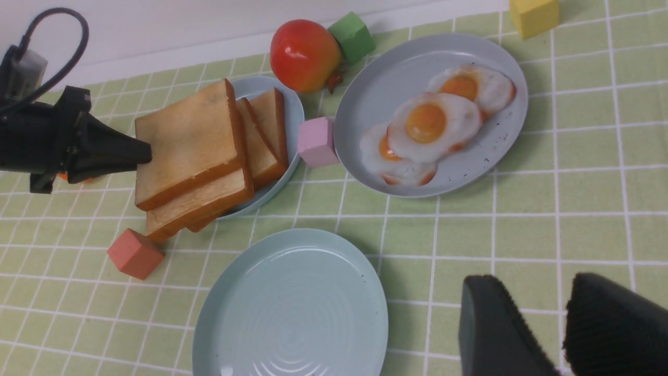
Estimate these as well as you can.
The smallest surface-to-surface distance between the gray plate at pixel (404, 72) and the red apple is 20 mm.
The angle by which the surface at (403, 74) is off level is 4 degrees.
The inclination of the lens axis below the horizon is 53 degrees.
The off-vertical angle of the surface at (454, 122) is 80 degrees.
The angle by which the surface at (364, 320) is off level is 7 degrees.
